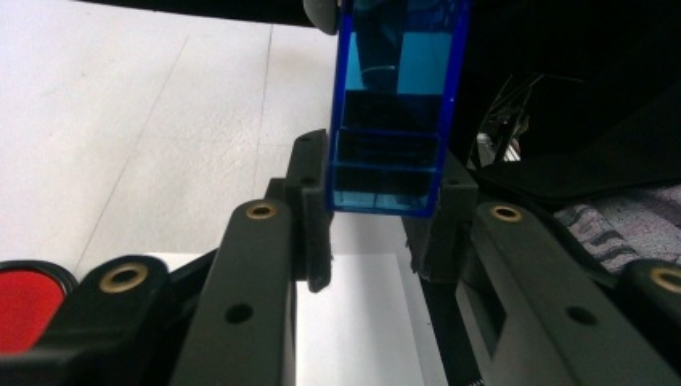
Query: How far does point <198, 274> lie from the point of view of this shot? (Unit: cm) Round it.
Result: About 8 cm.
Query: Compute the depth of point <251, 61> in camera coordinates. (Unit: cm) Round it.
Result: About 38 cm.
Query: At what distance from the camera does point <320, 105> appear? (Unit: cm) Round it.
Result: About 34 cm.
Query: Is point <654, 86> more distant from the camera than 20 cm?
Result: Yes.
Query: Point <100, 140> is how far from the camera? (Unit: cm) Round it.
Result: About 26 cm.
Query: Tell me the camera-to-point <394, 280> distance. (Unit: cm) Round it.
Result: About 22 cm.
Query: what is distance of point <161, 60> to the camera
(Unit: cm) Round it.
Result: About 35 cm.
